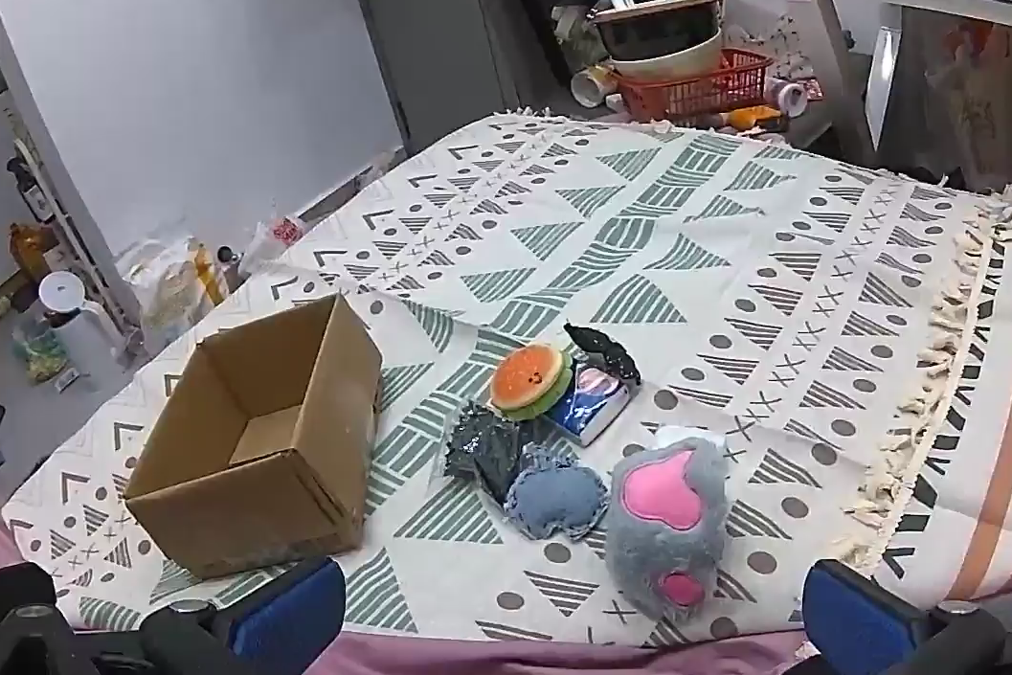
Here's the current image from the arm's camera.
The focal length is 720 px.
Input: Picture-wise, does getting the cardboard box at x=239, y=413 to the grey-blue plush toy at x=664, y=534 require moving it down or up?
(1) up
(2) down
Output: (2) down
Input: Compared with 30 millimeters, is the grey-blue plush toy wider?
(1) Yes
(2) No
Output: (1) Yes
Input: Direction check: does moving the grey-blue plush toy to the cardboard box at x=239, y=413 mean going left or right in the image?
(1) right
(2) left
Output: (2) left
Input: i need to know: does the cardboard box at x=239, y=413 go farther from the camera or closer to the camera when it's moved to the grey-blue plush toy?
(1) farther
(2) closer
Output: (2) closer
